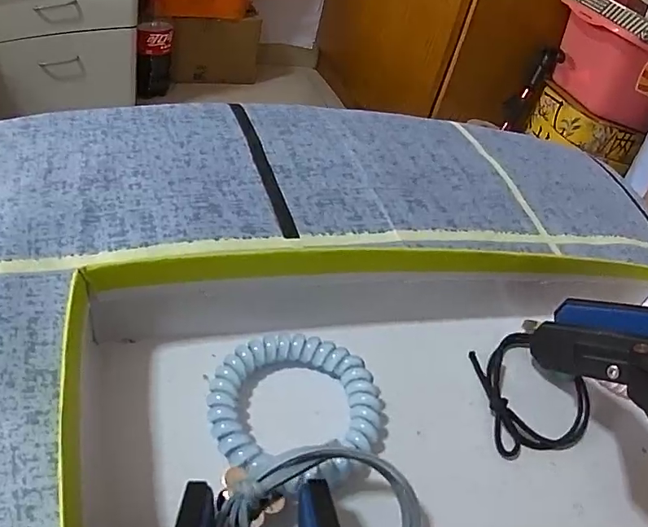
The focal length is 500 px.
Which one is deeper in the image, point <330, 79> or point <280, 126>? point <330, 79>
What's the length of the vector from point <280, 126> to point <425, 192>? 0.088m
How far is point <301, 379> away from point <330, 79>? 1.583m
What's the camera depth reading for point <206, 517>? 0.094m
What's the range from the camera to point <425, 192>? 0.263m
Camera-to-point <301, 379> range? 0.158m
How far away from the viewer does point <133, 464> sit? 0.123m
Estimate the distance from the camera to point <481, 441>. 0.157m
